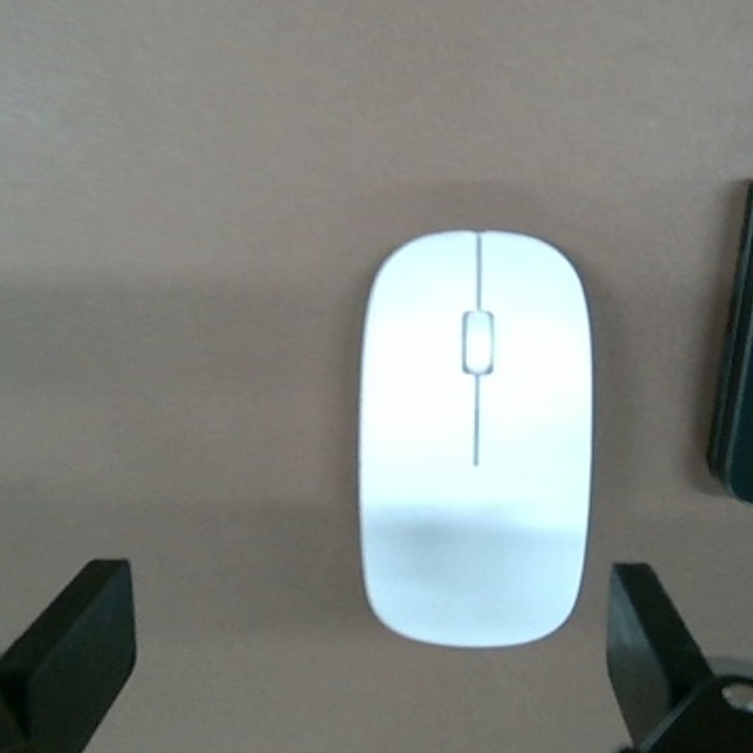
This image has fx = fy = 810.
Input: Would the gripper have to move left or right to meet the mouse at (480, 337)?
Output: right
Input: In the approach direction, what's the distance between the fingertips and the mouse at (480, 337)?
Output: 3.8cm
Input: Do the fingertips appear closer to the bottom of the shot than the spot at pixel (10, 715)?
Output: no
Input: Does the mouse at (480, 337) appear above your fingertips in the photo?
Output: yes
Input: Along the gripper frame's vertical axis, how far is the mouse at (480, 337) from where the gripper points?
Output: up by 5.3cm
